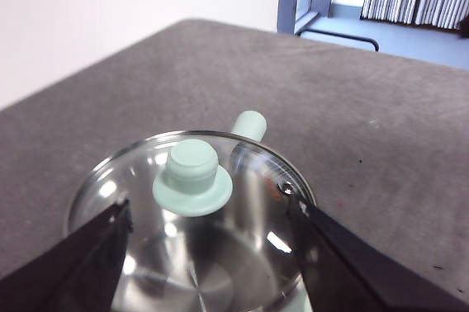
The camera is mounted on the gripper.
What distance is the round mint-green small steamer located at (192, 187) from the camera at, in cm? 22
Where does the round mint-green small steamer located at (192, 187) sit, left or right, with respect to the gripper? left
